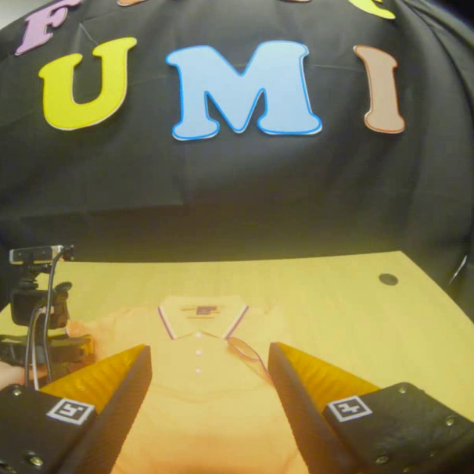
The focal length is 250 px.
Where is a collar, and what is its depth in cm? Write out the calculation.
Location: (210, 315)
Opposite edges: (160, 317), (242, 317)
Span in the image = 242 - 160 = 82 px
Real span ~ 16.0 cm
Distance from the camera = focal length * real span / span in the image = 250 * 16.0 / 82 = 48.8 cm
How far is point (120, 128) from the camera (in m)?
0.54
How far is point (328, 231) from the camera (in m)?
0.61
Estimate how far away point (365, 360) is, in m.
0.31
